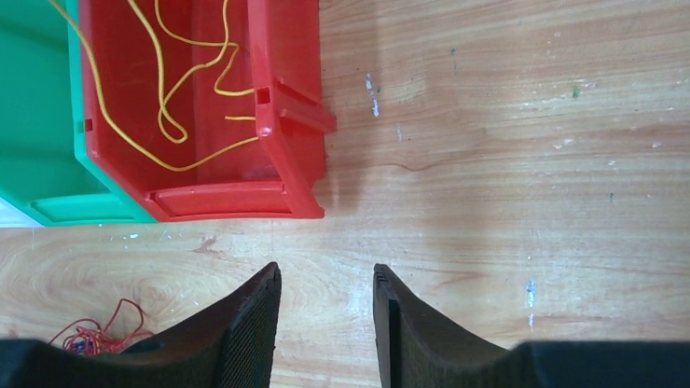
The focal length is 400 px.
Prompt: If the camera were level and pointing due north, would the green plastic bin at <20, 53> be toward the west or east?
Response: west

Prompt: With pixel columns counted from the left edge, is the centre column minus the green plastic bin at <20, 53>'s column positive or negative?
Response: positive

